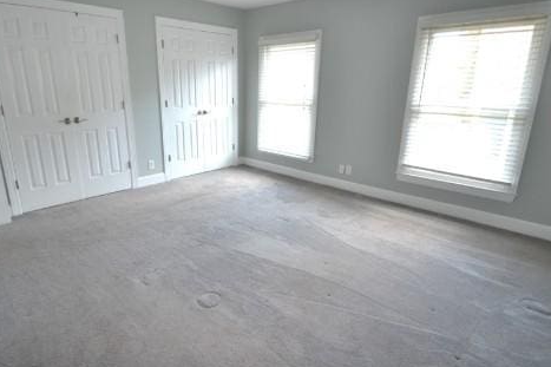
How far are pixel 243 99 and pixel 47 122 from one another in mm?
3064

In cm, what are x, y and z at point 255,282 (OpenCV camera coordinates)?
(-16, 75, 238)

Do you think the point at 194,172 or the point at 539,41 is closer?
the point at 539,41

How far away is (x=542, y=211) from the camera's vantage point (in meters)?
3.22

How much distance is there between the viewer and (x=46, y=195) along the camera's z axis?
11.4 ft

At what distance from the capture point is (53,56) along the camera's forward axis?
3.25 m

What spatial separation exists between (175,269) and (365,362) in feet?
4.98

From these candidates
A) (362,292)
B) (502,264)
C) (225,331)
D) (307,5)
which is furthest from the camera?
(307,5)

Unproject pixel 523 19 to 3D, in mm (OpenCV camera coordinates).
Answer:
(2255, -1508, 2971)

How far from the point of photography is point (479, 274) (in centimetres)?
264

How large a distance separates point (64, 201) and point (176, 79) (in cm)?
224

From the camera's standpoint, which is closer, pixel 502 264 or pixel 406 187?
pixel 502 264

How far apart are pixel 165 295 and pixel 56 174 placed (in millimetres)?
2444

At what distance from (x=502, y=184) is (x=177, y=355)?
3409 mm

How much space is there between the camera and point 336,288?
7.75ft

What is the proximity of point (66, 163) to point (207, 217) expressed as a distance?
1868 mm

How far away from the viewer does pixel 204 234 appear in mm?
3091

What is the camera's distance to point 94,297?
6.96 feet

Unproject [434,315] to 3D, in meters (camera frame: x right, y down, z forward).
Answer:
(1.03, 0.86, 2.15)

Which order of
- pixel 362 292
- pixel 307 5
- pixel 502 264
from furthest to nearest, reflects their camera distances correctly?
pixel 307 5 > pixel 502 264 > pixel 362 292

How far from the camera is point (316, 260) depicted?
273cm

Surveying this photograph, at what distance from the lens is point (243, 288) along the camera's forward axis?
2305mm

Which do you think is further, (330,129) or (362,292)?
(330,129)
